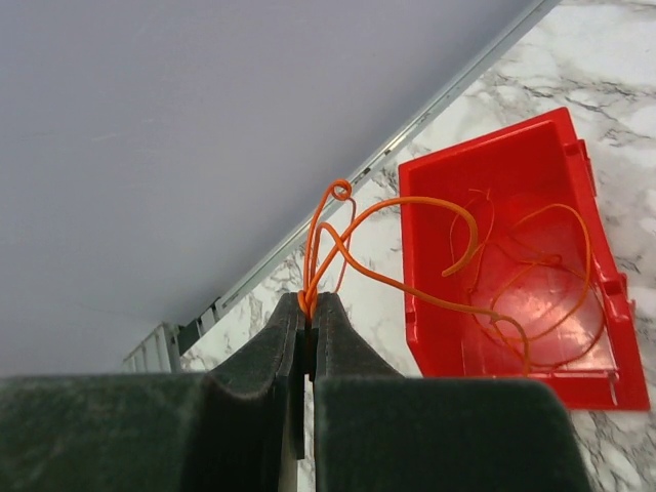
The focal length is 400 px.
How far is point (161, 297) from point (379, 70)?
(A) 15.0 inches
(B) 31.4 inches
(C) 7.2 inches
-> A
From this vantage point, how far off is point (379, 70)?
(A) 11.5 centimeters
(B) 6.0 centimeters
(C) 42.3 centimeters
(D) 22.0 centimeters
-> C
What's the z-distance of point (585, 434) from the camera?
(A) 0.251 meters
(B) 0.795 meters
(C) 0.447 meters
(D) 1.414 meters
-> A
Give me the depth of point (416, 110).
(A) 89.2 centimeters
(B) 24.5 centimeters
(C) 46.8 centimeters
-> C
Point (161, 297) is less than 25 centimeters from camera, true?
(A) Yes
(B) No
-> B
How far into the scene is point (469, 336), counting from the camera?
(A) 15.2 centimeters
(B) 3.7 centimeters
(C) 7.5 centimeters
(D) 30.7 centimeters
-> D
